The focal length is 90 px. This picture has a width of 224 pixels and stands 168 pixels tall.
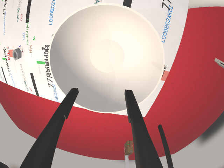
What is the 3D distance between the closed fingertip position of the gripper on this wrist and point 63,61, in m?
0.105

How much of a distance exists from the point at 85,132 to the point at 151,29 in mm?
2151

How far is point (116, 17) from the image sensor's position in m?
0.113

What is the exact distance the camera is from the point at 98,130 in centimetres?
171.9

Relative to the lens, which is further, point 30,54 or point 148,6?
point 30,54

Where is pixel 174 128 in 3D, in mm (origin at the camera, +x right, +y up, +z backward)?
(1491, -1071, -1717)

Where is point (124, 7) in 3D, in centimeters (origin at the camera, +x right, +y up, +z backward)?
(1.4, 8.7, -8.1)

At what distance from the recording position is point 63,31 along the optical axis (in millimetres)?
108

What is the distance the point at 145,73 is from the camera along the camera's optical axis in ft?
0.528

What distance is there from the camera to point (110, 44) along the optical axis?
0.167 meters

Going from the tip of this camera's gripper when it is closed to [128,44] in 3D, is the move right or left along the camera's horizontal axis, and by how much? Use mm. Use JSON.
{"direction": "right", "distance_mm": 42}

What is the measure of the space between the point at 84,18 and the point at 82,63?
0.094m

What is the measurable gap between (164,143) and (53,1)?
195.1 cm

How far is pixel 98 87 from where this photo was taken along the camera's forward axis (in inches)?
7.78

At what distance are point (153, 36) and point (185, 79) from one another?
4.413ft

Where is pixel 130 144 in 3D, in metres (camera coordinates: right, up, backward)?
(0.442, -1.432, -1.852)

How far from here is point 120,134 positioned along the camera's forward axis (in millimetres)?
1758

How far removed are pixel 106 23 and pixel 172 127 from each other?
236.8 centimetres

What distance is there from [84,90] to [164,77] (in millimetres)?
187

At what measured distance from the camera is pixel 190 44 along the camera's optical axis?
2.548ft

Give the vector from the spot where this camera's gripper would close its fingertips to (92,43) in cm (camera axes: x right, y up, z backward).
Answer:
(-2.7, 8.5, -7.1)

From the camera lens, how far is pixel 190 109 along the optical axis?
4.451 ft

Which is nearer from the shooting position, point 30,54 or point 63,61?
point 63,61
